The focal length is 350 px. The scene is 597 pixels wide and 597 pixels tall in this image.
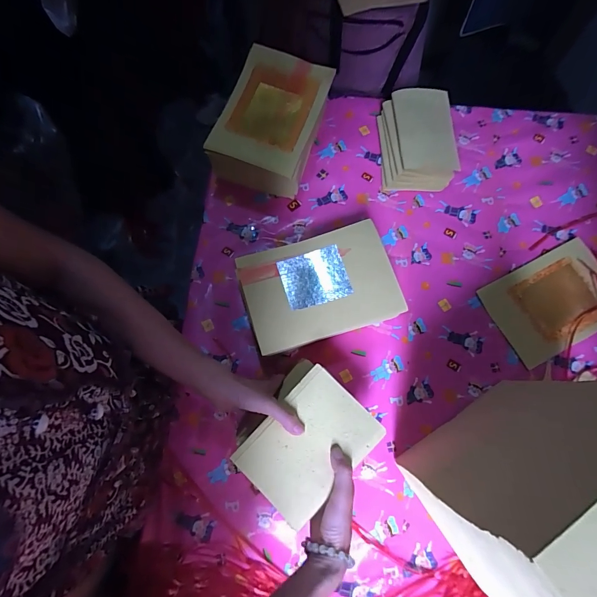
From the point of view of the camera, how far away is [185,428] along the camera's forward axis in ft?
1.854

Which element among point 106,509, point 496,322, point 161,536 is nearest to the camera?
point 106,509

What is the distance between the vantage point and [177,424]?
567 millimetres

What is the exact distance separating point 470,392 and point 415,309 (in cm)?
16.5

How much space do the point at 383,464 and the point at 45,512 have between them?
0.462 metres

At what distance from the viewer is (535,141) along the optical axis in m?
0.687

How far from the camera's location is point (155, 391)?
44.2 cm

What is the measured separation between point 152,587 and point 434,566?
0.415 metres

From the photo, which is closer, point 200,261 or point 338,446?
point 338,446

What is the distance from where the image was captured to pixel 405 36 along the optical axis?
682 millimetres

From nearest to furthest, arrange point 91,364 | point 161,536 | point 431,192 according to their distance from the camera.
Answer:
1. point 91,364
2. point 161,536
3. point 431,192

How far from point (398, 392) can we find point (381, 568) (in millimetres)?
261

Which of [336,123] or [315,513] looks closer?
[315,513]

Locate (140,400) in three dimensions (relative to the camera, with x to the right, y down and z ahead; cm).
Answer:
(-19.3, 12.5, 42.1)

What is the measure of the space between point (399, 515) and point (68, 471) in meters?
0.482

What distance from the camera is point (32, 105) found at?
86.6cm

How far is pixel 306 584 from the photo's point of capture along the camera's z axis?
0.363 metres

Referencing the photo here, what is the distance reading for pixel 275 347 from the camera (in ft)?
1.692

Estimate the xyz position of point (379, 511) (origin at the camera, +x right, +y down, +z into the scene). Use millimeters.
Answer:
(127, 332, 533)

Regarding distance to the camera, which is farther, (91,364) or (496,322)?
(496,322)

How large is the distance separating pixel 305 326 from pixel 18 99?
3.046 feet

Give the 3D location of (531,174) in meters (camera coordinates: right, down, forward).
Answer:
(0.453, -0.240, 0.676)

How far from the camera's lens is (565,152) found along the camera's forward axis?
2.229 feet
